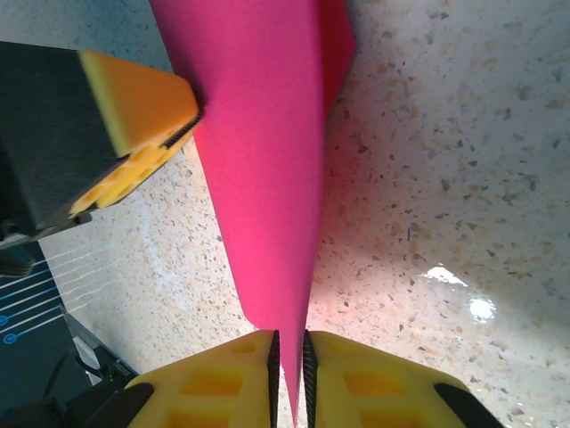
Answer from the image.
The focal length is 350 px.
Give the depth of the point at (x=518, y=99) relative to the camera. roughly 75 mm
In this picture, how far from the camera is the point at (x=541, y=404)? roughly 93 mm
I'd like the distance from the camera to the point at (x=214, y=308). roughly 209 mm
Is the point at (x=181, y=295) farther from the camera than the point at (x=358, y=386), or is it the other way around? the point at (x=181, y=295)
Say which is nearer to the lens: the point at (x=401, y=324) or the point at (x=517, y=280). the point at (x=517, y=280)
